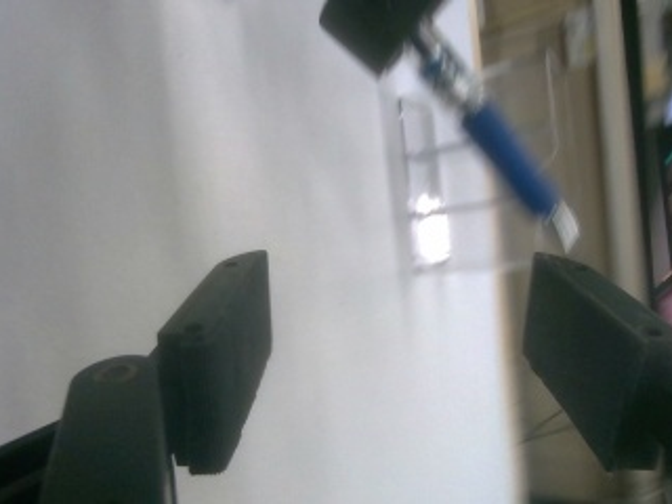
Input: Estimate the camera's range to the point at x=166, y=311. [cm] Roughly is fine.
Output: 16 cm
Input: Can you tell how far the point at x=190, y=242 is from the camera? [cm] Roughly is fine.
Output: 17 cm
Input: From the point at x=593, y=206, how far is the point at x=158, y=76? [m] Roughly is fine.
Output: 1.57 m
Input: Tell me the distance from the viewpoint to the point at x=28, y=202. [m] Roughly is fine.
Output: 0.13 m
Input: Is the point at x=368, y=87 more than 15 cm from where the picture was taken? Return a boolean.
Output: True
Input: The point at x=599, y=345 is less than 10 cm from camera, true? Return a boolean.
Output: True
